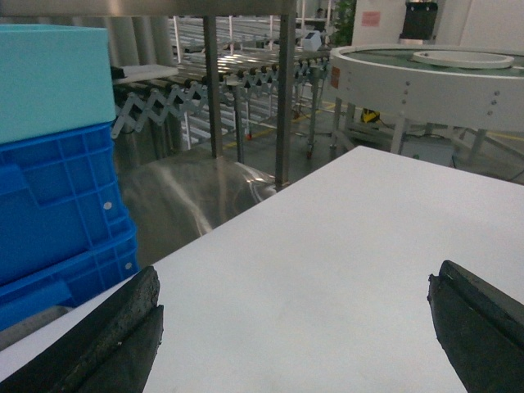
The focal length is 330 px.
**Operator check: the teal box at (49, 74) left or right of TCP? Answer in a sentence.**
The teal box at (49, 74) is positioned to the gripper's left.

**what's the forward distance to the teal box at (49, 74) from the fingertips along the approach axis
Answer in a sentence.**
Looking down the gripper's axis, the fingertips are behind the teal box at (49, 74) by 28.5 cm.

